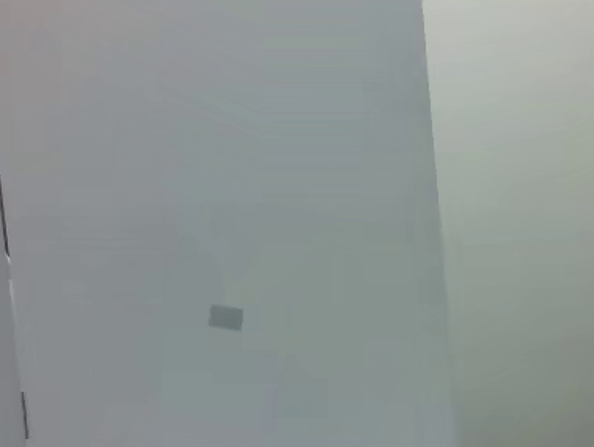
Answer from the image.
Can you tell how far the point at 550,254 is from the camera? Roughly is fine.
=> approx. 210 centimeters
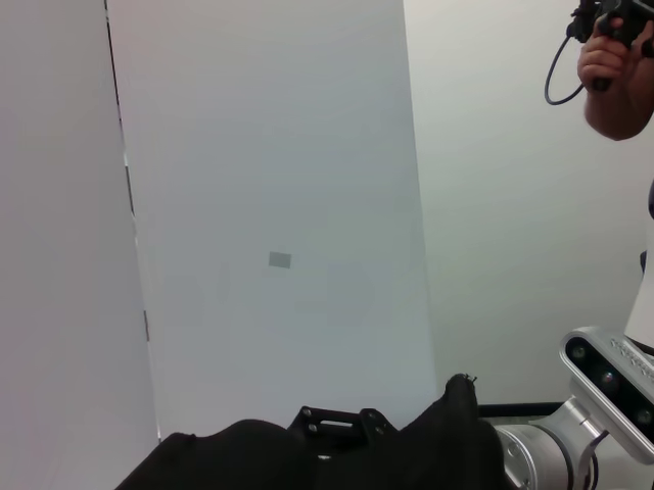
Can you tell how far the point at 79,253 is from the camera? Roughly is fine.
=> approx. 73 centimeters
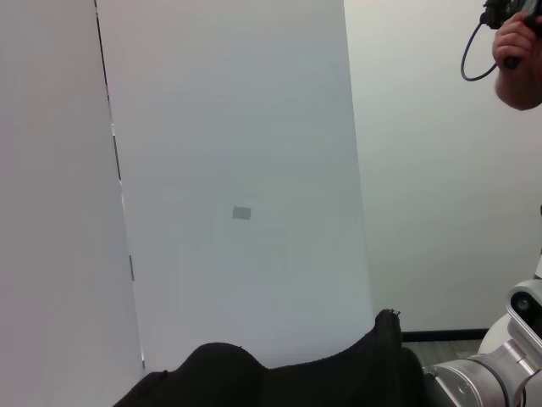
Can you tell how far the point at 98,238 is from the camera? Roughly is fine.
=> approx. 79 centimeters
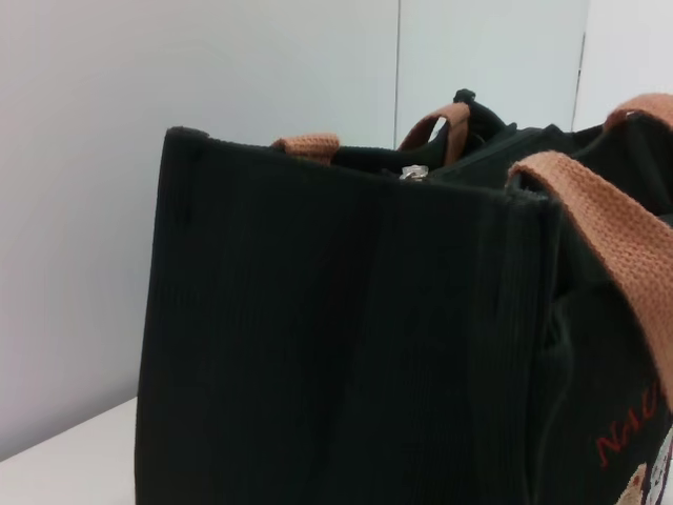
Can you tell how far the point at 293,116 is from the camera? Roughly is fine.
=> approx. 49 centimeters
